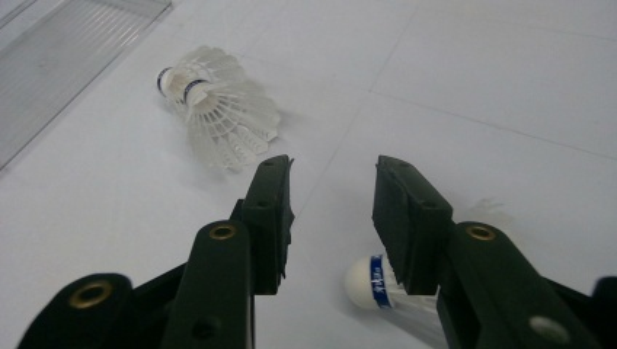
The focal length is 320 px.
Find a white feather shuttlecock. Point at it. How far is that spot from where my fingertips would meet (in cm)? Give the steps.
Where the fingertips would meet: pixel (333, 192), depth ≈ 11.2 cm
White feather shuttlecock: pixel (226, 109), depth ≈ 25.0 cm
Ahead = object depth − fingertip depth = 25.0 − 11.2 = 13.8 cm
Right of the fingertips ≈ -7.3 cm
Down from the fingertips ≈ -5.8 cm
Total distance = √(ahead² + right² + down²) = √(13.8² + (-7.3)² + (-5.8)²) = 16.7 cm
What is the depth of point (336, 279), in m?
0.177
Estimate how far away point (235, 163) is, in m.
0.227
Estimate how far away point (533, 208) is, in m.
0.178
